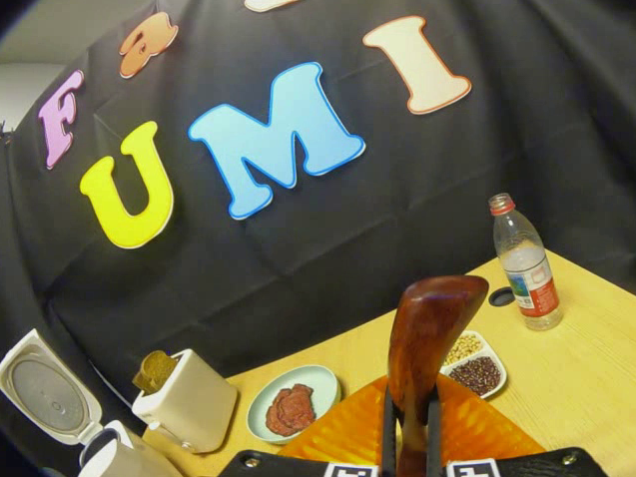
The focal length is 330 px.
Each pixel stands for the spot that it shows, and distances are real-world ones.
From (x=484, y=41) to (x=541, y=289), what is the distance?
0.692 meters

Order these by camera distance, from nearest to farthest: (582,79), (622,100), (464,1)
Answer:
(622,100)
(582,79)
(464,1)

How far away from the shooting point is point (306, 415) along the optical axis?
466mm

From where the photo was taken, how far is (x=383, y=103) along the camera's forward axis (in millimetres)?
686

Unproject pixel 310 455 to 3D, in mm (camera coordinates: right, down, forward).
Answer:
(-8, 73, 75)

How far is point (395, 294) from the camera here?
2.536 ft

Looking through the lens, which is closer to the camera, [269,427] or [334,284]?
[269,427]

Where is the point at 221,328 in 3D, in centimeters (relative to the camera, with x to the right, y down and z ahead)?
(-29.1, 28.4, 85.8)

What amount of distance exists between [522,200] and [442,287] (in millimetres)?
743

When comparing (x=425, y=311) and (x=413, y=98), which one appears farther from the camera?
(x=413, y=98)

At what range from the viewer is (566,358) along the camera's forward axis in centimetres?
28.0

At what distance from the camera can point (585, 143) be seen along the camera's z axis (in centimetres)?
48.4

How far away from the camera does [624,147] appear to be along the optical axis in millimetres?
391

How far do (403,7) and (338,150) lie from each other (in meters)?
0.503

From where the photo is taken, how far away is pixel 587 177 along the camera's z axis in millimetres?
507

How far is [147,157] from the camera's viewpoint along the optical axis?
2.576 ft

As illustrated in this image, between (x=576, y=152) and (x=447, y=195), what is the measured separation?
334 mm

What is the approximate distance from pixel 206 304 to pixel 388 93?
782 millimetres

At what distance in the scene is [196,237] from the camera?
81.4 cm

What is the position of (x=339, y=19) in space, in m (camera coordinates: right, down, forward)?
(0.005, -0.657, 0.664)

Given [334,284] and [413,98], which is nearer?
[413,98]

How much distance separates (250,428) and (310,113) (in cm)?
76.5

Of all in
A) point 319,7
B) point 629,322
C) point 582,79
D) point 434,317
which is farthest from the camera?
point 319,7
